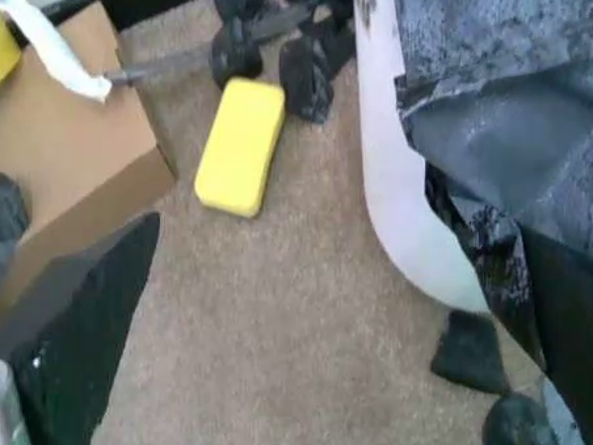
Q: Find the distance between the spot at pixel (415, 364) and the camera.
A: 0.373 m.
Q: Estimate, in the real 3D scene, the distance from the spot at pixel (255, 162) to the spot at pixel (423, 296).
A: 0.187 m.
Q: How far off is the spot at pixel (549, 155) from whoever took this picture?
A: 0.110 m.
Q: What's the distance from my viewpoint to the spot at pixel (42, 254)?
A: 0.409 m.
